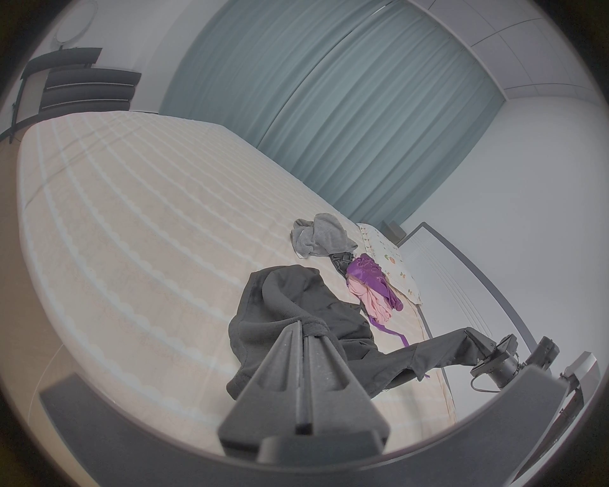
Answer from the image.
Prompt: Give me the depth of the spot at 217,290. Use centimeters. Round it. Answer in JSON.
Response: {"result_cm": 27}

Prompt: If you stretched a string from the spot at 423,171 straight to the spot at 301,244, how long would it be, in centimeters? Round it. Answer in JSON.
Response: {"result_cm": 165}

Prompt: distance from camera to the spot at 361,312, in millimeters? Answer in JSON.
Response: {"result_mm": 504}

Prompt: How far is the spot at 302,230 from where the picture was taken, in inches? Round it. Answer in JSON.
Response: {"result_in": 22}

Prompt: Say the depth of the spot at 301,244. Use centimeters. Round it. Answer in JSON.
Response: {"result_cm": 50}

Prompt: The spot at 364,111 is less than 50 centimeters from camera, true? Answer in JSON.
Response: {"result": false}

